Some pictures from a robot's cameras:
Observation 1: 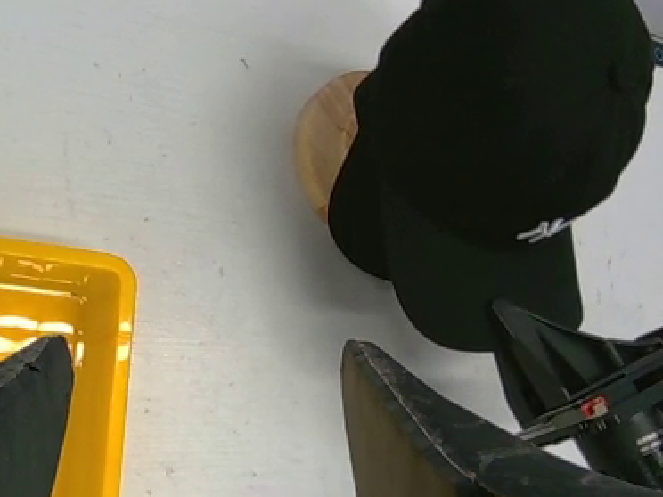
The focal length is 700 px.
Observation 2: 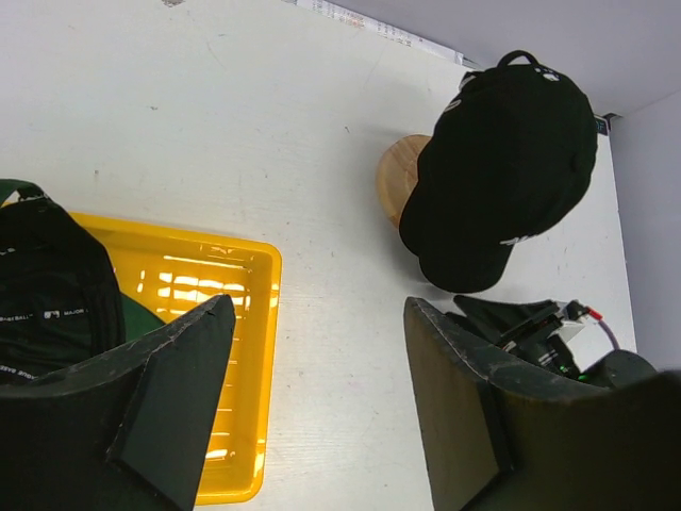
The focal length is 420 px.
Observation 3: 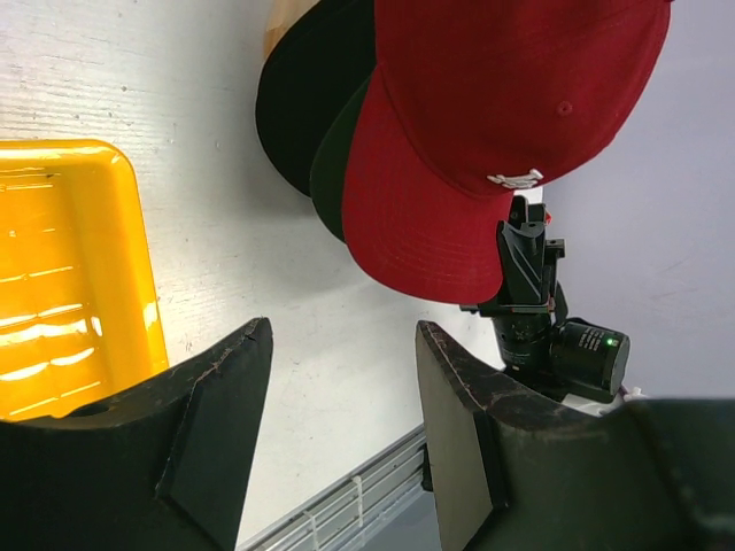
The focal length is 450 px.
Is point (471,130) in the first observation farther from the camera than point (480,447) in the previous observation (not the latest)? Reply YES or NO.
YES
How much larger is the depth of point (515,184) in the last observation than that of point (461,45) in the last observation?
6.0 centimeters
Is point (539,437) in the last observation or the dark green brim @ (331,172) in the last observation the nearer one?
point (539,437) in the last observation
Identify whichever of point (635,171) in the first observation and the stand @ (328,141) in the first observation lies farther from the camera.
point (635,171) in the first observation
